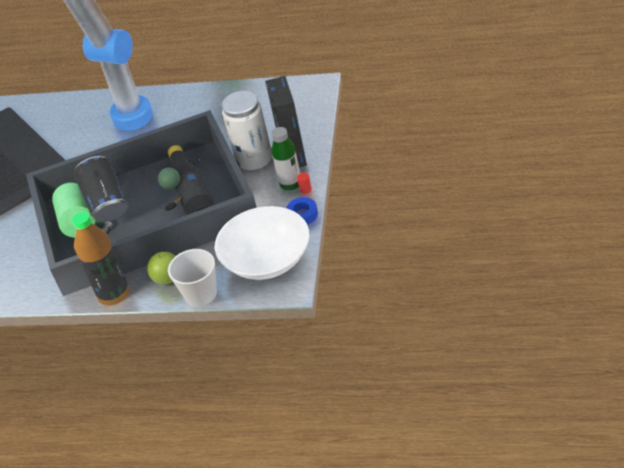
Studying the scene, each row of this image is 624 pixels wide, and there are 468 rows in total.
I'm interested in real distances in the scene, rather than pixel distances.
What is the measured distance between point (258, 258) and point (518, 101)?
57.63 inches

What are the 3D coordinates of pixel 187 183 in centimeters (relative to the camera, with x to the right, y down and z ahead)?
(-24.4, -9.9, 199.6)

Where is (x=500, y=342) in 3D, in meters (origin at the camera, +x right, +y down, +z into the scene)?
(0.456, 0.262, 2.461)

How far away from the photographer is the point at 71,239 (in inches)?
79.57

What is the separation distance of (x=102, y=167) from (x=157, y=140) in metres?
0.20

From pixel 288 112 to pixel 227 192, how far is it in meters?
0.21

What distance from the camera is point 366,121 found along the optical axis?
3.13m

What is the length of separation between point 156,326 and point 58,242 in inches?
27.20

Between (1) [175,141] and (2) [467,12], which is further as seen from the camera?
(2) [467,12]

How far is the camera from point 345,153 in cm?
304.1

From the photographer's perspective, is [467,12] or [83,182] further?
[467,12]

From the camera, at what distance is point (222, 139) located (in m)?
2.06

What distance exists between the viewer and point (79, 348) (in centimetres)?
265.4

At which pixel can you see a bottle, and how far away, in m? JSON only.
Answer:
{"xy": [285, 159], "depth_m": 1.973}

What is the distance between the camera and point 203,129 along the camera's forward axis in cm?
214.3

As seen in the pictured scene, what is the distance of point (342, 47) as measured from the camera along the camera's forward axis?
3.43 meters

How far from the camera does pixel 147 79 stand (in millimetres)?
3470

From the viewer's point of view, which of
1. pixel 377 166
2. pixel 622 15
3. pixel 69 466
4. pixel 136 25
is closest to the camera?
pixel 69 466
